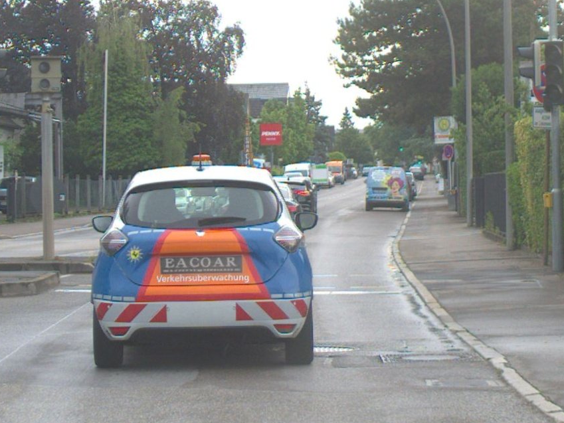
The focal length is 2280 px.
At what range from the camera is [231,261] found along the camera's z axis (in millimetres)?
16628

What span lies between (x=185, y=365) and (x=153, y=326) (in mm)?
432

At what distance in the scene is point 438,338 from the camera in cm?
1968

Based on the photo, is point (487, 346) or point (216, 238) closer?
point (216, 238)

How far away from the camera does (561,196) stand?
3486cm

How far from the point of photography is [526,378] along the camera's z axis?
16.2 metres

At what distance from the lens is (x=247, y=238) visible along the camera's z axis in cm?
1664

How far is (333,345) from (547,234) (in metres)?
19.6

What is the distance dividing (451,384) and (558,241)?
20.6 m

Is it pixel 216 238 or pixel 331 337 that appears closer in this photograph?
pixel 216 238

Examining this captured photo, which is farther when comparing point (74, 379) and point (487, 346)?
point (487, 346)

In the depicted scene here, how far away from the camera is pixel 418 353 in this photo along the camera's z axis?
18.3 m

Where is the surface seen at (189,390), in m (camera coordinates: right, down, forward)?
(-0.62, 1.20, 15.34)

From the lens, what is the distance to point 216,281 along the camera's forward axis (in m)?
16.6

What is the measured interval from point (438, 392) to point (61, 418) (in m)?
2.82

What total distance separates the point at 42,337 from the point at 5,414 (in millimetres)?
5896

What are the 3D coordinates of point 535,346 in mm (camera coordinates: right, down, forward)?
(2018, 1077, 18365)

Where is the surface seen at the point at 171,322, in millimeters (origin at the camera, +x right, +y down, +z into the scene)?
(-806, 799, 16534)

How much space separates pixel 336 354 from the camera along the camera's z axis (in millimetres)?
18183

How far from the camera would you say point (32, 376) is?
1631 cm

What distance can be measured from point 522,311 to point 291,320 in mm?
6386
